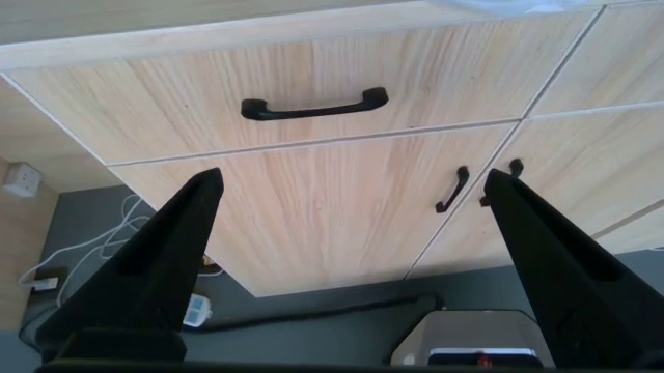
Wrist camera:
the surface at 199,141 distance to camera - 332 millimetres
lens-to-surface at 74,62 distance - 234 millimetres
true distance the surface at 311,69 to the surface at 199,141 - 135 millimetres
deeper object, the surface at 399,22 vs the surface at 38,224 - the surface at 38,224
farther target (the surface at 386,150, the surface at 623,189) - the surface at 623,189
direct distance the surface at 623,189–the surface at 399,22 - 600 millimetres
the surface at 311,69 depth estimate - 275 millimetres
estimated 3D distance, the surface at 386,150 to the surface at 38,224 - 1167 millimetres
